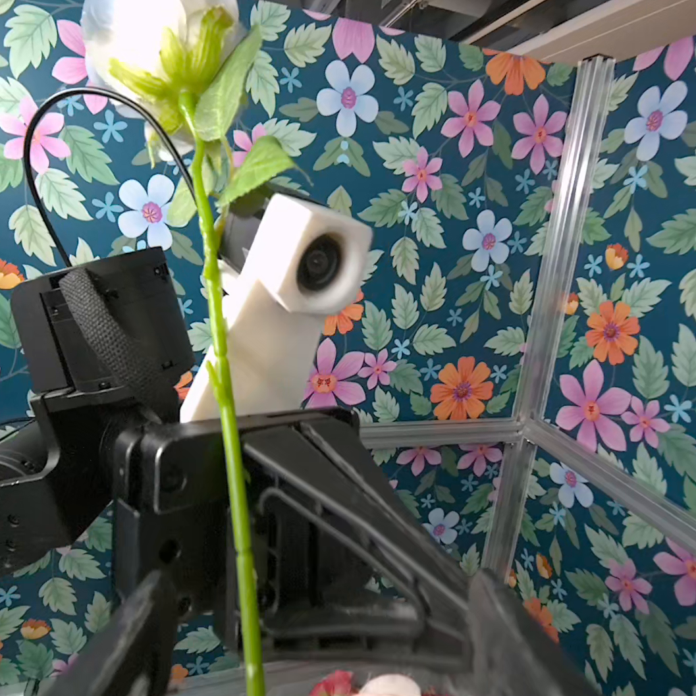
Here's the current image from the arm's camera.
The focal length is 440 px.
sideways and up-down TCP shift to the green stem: left by 0.031 metres, up by 0.014 metres
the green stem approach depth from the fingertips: 0.067 metres
